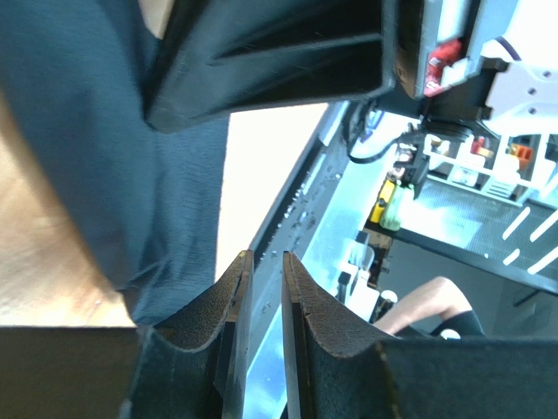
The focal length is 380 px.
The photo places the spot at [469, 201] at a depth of 412.5cm.
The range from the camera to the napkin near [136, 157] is 13.1cm.
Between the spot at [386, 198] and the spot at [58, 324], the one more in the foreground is the spot at [58, 324].
